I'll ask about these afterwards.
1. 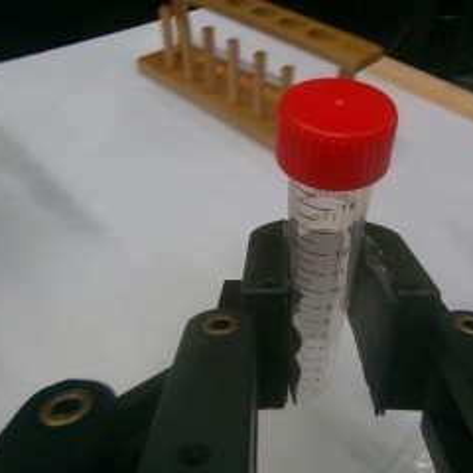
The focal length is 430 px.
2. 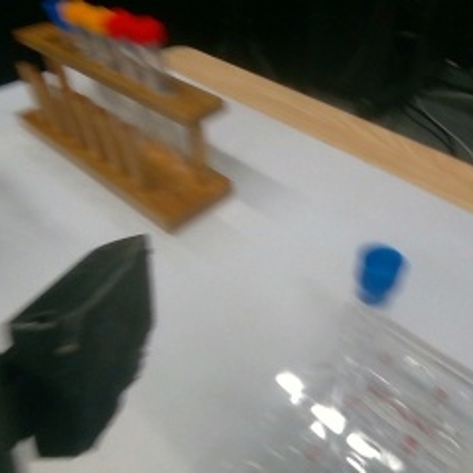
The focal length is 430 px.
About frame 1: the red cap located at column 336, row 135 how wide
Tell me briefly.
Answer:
Something like 1.7cm.
